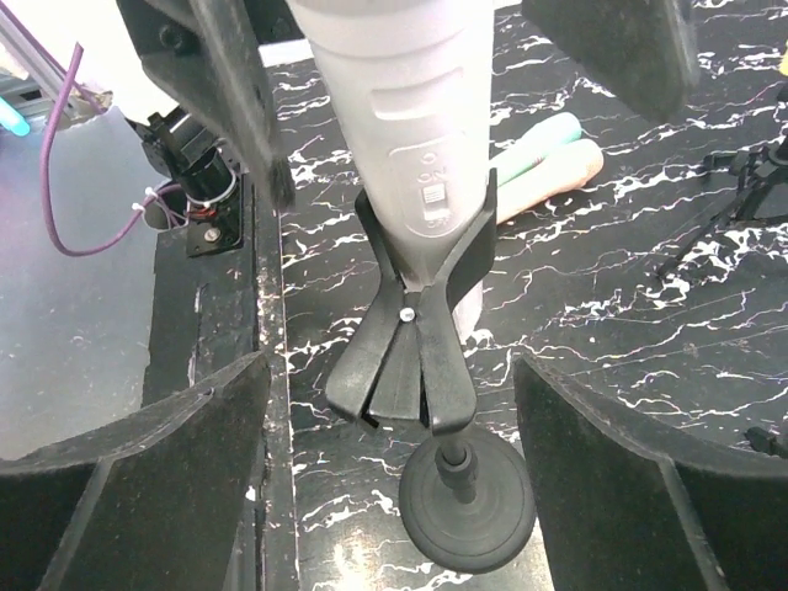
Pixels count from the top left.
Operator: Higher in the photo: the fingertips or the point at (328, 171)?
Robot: The point at (328, 171)
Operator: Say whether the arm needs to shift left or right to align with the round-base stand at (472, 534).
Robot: Right
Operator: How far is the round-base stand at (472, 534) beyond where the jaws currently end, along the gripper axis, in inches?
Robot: 0.8 inches
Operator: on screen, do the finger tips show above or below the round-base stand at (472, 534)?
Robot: Above
